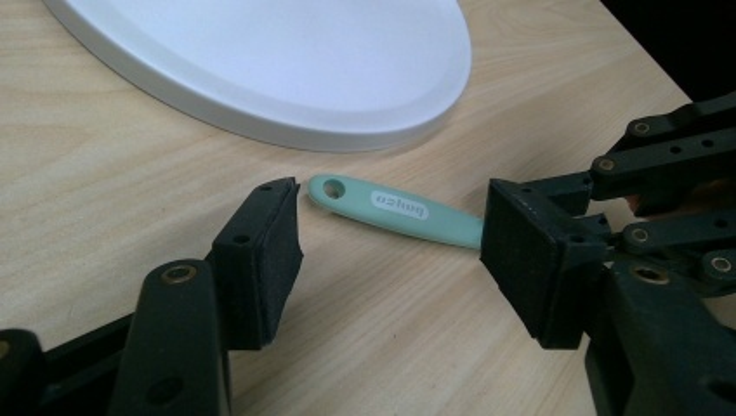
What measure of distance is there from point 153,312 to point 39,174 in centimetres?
7.6

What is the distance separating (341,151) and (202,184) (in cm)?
5.5

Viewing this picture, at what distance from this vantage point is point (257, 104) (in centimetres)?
13.3

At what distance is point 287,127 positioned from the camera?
0.443 feet

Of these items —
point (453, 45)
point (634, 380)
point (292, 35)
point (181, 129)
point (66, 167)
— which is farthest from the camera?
point (453, 45)

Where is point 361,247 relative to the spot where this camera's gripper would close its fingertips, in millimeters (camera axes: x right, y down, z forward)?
(-12, 12, 27)

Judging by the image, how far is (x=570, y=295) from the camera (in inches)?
2.98

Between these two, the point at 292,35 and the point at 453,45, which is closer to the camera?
the point at 292,35

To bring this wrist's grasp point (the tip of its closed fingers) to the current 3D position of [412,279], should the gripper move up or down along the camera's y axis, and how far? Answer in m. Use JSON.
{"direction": "down", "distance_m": 0.025}

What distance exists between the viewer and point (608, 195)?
0.500 feet

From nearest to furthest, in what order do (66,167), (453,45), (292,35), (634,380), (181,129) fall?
(634,380) → (66,167) → (181,129) → (292,35) → (453,45)

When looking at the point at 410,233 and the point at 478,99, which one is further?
the point at 478,99

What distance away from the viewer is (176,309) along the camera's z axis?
6.2 centimetres

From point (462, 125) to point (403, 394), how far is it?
0.444ft

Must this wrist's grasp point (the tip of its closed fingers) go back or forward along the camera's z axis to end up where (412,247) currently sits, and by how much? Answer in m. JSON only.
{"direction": "forward", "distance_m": 0.037}

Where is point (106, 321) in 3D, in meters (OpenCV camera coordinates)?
(-0.067, 0.029, 0.095)

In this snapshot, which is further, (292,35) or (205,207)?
(292,35)

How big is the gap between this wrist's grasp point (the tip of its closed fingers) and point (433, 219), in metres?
0.037

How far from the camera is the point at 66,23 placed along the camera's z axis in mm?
124

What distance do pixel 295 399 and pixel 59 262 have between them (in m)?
0.072

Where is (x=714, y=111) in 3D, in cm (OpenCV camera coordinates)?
(13.1, -3.7, 14.2)

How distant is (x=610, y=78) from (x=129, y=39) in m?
0.355

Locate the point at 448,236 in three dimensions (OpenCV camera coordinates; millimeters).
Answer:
(32, 11, 148)

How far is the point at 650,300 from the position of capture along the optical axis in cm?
6.2

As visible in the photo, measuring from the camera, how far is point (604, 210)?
0.728 feet

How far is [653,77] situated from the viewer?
37.8 centimetres

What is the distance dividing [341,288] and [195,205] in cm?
5.4
